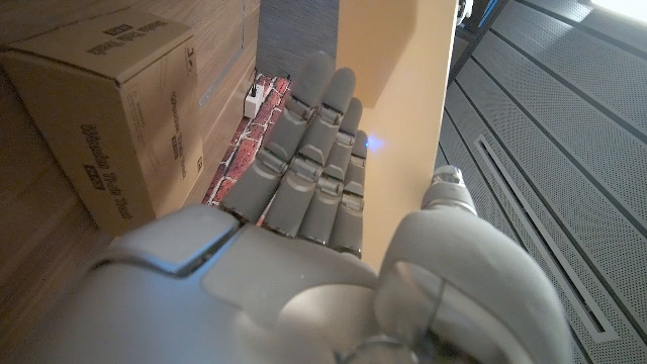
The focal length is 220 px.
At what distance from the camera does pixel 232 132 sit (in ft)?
2.648

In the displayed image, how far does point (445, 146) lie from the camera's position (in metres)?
1.803

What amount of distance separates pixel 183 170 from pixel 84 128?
129 mm

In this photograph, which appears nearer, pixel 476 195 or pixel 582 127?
pixel 582 127

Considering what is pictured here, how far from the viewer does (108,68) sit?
0.171 metres

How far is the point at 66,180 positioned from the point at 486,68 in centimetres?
208.6

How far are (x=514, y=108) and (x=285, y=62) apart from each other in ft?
5.160

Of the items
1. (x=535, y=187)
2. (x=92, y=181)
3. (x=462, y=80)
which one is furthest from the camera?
(x=462, y=80)

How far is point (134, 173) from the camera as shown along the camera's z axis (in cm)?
22.5

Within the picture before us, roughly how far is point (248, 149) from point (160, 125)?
23.83 inches

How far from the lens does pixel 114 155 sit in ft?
0.687

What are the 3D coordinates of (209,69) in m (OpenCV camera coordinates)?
(-0.263, -0.248, 0.500)

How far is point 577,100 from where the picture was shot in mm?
1005

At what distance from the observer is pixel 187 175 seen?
33.4 cm

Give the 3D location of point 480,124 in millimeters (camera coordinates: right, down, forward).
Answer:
(1027, -404, 1511)

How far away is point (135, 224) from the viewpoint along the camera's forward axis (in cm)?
27.2

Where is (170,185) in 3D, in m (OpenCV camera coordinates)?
(-0.201, -0.005, 0.287)

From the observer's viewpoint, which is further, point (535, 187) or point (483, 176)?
point (483, 176)

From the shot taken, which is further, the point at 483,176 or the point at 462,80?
the point at 462,80

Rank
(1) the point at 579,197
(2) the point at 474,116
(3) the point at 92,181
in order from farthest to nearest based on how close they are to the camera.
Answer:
(2) the point at 474,116
(1) the point at 579,197
(3) the point at 92,181

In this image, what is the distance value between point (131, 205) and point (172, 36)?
174 mm

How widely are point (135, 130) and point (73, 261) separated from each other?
174 mm

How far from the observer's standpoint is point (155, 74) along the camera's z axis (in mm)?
211
